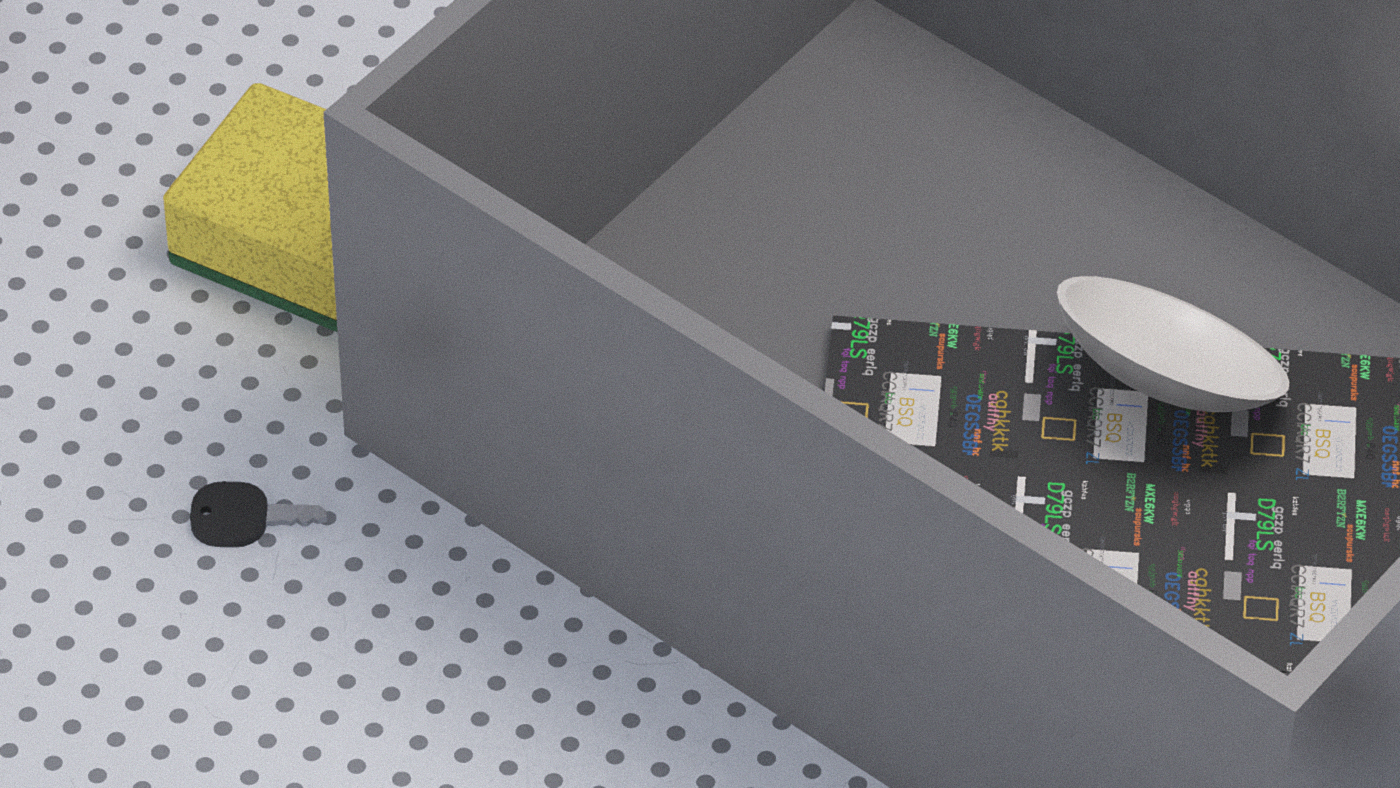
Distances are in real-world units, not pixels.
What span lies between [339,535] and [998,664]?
0.924 ft

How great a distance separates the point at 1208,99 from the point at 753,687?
0.294m

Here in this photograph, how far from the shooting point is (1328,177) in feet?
6.851

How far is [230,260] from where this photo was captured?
2.098 meters

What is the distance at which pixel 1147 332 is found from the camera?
6.816 feet

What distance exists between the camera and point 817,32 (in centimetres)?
219.2

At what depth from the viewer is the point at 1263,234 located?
6.982 feet

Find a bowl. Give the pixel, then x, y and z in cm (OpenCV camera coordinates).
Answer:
(1169, 346), at (17.0, -1.7, 207.7)

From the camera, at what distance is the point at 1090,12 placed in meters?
2.121

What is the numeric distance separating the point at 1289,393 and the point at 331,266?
1.141 ft

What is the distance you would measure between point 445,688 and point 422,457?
9.2 cm

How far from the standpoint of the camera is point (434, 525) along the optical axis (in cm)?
204.0

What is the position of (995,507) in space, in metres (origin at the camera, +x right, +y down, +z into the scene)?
(0.094, 0.036, 1.828)

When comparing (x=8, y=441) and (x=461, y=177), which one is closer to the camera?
(x=461, y=177)

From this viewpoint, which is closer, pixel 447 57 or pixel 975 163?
pixel 447 57

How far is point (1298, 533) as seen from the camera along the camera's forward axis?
2.025 meters

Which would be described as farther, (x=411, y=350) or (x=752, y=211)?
(x=752, y=211)

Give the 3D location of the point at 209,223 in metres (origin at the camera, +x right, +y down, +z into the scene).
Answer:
(-0.178, -0.062, 2.088)
